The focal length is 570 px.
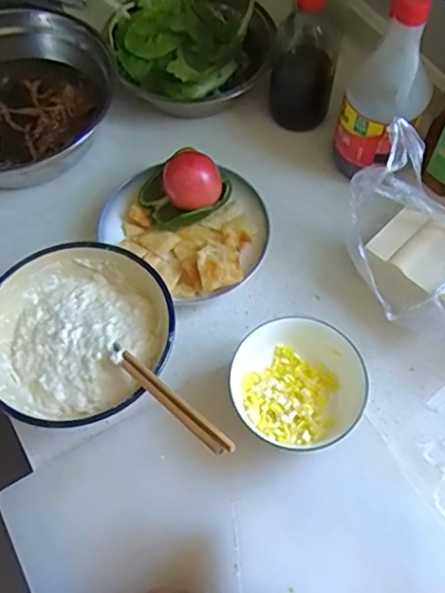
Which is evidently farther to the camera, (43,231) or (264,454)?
(43,231)

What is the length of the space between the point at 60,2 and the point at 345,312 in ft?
2.121

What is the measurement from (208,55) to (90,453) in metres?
0.486

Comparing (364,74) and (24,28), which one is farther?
(24,28)

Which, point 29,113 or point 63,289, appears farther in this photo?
point 29,113

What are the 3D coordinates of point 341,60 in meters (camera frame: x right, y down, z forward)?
(0.162, -0.323, 0.772)

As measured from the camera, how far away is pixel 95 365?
52.3 cm

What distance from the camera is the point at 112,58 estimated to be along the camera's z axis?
25.94 inches

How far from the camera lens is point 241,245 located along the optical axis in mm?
617

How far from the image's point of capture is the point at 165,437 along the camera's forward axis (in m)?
0.528

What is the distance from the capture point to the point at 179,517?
1.641ft

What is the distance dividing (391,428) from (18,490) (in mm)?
346

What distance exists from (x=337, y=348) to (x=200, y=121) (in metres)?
0.369

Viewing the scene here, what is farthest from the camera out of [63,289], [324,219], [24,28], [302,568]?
[24,28]

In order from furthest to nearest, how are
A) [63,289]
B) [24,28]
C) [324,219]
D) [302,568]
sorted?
[24,28] > [324,219] > [63,289] > [302,568]

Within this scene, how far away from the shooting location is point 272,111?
2.319 ft

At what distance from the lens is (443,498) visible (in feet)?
1.693

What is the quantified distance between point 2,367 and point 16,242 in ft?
0.659

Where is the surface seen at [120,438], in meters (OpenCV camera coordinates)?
(-0.094, 0.131, 0.536)

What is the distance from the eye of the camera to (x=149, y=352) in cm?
53.4

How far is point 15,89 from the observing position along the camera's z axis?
0.744 metres

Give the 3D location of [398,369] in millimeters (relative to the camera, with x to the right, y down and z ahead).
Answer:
(178, 73, 575)

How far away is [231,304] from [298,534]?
0.757 ft
